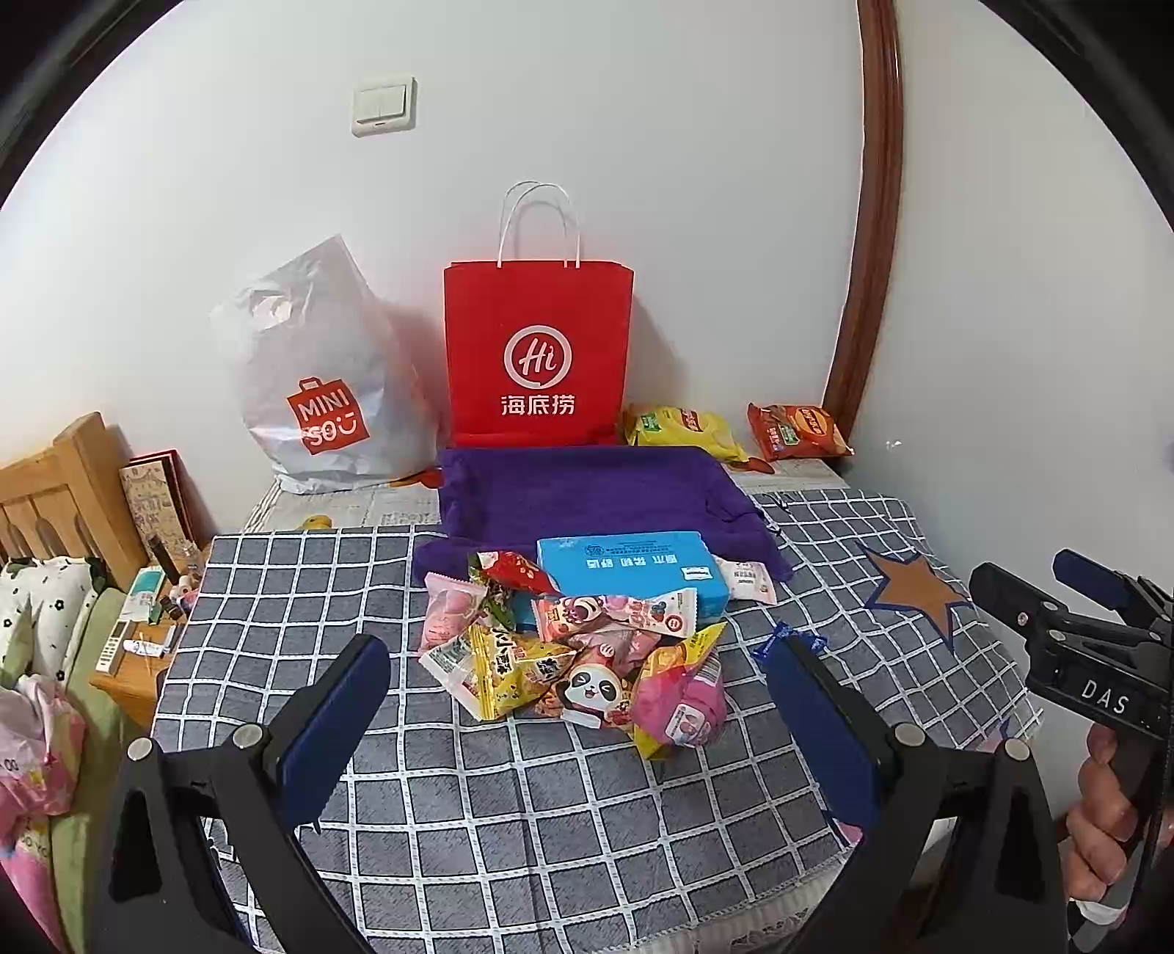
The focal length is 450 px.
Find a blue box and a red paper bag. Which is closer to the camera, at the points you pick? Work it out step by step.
Blue box: at (617, 564), depth: about 37.7 cm
Red paper bag: at (536, 336), depth: about 52.7 cm
Compare the depths: 37.7 < 52.7
Closer to the camera: blue box
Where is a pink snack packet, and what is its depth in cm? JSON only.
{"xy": [454, 601], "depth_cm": 34.7}
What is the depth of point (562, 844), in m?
0.233
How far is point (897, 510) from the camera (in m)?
0.595
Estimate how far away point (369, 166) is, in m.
0.431
